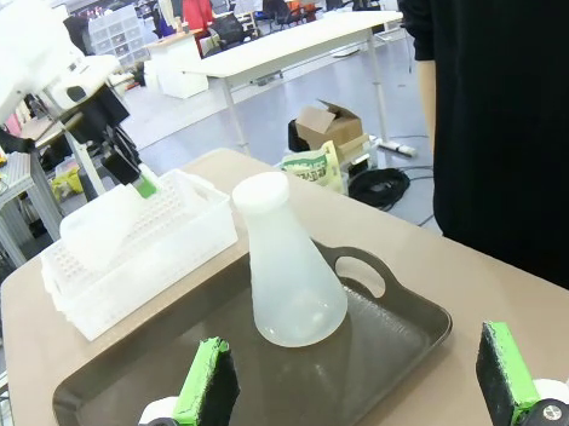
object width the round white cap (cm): 5
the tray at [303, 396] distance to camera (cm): 40
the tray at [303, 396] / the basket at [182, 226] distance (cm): 29
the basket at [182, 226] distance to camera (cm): 55
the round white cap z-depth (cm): 37
